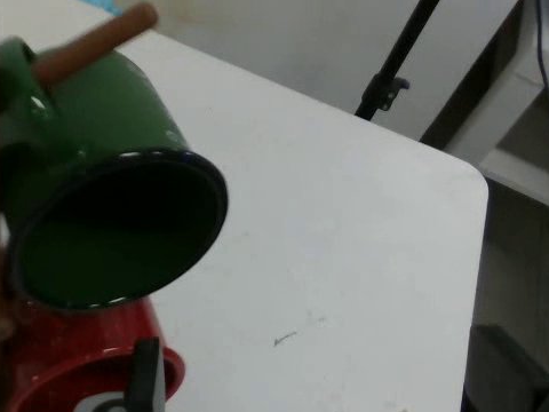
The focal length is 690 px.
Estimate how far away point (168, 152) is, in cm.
24.1
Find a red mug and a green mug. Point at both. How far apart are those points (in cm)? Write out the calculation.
Red mug: at (70, 358), depth ≈ 33.4 cm
Green mug: at (112, 208), depth ≈ 31.5 cm
Gap across the image ≈ 7.4 cm
Depth gap = 33.4 − 31.5 = 1.9 cm
Distance = √(gap across the image² + depth gap²) = √(7.4² + 1.9²) = 7.6 cm
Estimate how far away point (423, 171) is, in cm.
66.0
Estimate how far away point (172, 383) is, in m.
0.393
